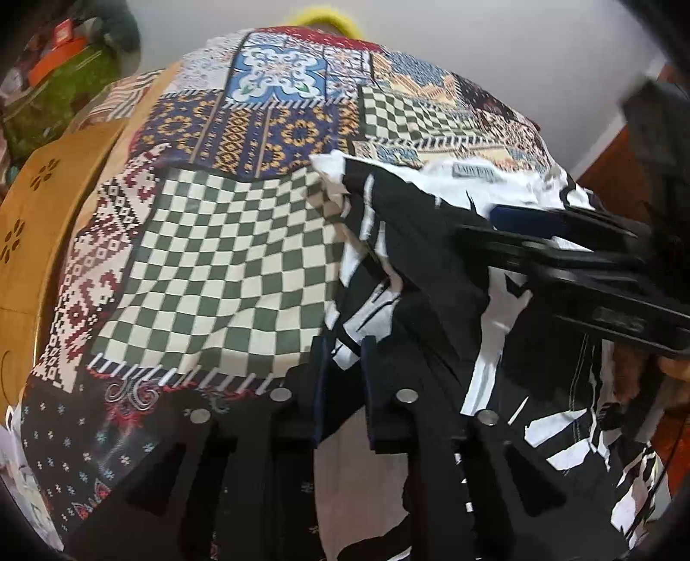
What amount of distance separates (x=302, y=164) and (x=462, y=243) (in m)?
0.178

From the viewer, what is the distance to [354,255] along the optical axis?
0.150 m

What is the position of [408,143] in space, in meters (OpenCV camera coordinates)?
(0.072, -0.158, 0.275)

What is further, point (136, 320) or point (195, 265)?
point (195, 265)

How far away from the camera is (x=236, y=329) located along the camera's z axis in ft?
0.470

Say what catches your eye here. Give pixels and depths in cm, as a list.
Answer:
- patchwork bedspread (224, 242): 19.7 cm
- neck label (473, 172): 20.2 cm
- black-and-white patterned garment (430, 242): 13.3 cm

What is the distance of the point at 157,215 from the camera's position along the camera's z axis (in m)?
0.190

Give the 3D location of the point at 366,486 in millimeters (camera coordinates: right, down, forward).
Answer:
(10, 99, 97)

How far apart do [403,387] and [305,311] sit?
0.085 meters

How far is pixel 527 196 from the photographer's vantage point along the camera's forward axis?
194mm

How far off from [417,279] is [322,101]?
274 millimetres

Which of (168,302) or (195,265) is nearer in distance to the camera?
(168,302)

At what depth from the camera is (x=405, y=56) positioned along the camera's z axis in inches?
14.48

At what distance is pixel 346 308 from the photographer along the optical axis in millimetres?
135

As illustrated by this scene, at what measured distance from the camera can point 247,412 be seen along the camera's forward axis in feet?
0.229

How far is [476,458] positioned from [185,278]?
19.9 cm

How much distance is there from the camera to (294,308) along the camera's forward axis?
0.157 metres

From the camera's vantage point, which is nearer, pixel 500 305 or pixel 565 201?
pixel 500 305
